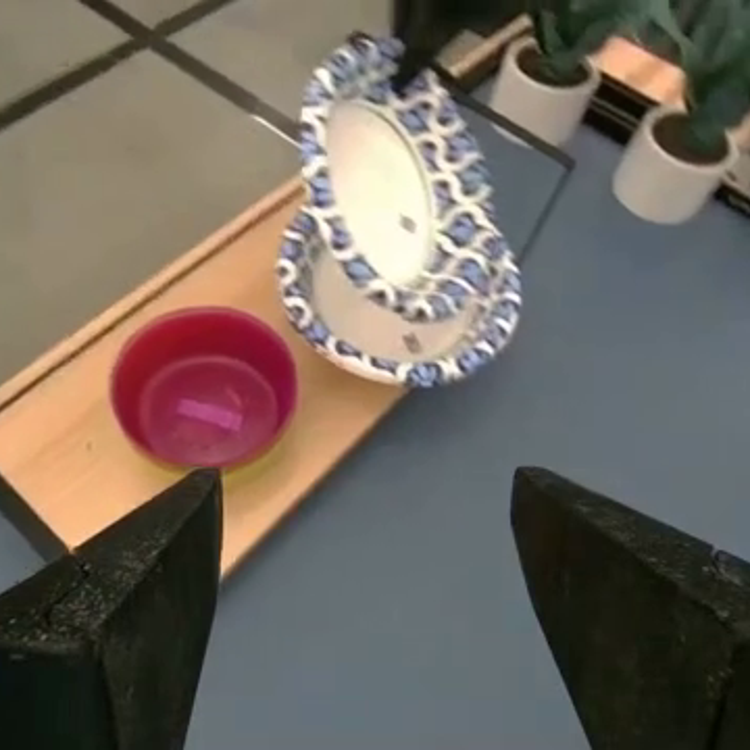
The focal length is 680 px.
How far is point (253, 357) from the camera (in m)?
0.469
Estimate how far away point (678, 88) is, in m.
0.821
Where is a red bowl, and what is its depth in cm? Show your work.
Location: (203, 396)
Opposite edges: (111, 386), (296, 386)
Size in the image = 296 - 111 = 185 px
True size ≈ 12.0 cm
Depth = focal length × true size / size in the image = 680 × 12.0 / 185 = 44.1 cm
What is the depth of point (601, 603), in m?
0.080
